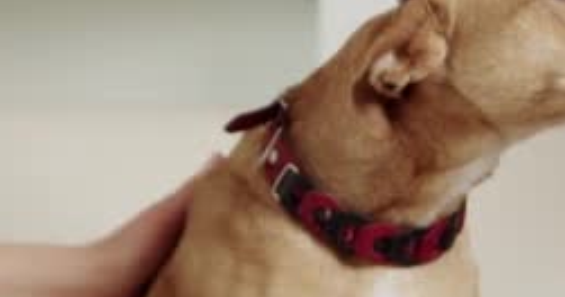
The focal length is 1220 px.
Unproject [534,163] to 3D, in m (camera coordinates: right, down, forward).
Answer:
(0.27, 0.02, 1.33)

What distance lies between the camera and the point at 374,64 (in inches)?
32.6

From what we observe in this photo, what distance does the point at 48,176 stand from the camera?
141cm

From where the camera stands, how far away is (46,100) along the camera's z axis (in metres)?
1.98

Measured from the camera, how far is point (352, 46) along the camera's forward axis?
88 cm

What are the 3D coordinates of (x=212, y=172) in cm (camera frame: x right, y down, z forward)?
(-6, 2, 98)

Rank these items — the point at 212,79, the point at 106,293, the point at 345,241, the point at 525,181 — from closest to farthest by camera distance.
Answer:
the point at 345,241
the point at 106,293
the point at 525,181
the point at 212,79

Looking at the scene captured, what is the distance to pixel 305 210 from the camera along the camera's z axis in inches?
33.8

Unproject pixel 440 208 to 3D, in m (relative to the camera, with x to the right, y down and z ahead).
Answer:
(0.11, 0.04, 0.88)

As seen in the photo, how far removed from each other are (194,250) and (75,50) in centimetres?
112

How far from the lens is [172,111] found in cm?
144

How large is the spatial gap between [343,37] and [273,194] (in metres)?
0.68

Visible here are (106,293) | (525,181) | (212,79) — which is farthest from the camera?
(212,79)

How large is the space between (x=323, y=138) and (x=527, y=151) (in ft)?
1.70

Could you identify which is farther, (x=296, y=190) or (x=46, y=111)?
(x=46, y=111)

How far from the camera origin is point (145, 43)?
75.3 inches

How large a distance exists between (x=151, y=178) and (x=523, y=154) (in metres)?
0.42

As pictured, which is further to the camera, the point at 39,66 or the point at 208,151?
the point at 39,66

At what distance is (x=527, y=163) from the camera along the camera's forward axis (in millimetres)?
1325

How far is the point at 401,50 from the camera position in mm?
833

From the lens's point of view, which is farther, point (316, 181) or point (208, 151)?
point (208, 151)

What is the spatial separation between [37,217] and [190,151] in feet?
0.63

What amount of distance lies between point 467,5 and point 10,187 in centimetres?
72
